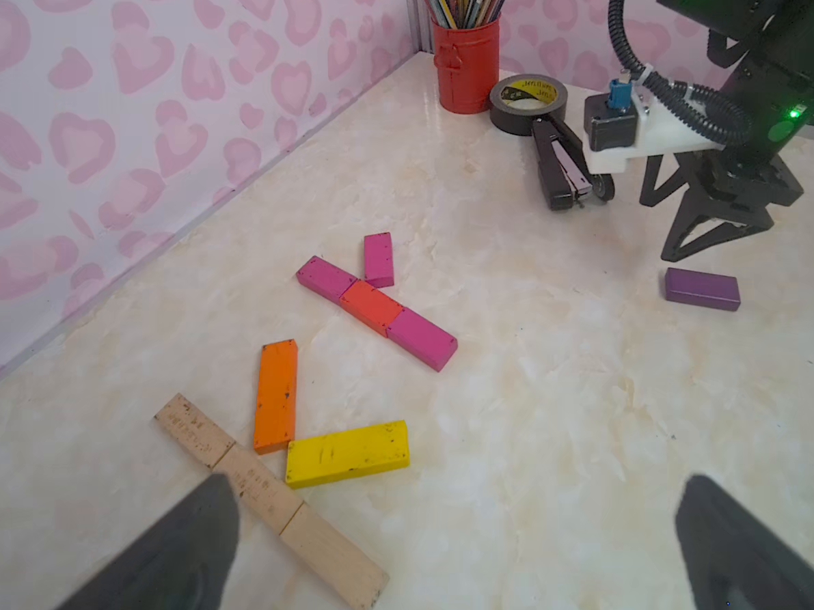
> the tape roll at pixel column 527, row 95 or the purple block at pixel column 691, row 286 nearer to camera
the purple block
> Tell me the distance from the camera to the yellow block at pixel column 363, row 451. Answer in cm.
34.5 cm
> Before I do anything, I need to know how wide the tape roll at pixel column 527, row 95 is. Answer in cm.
9.6 cm
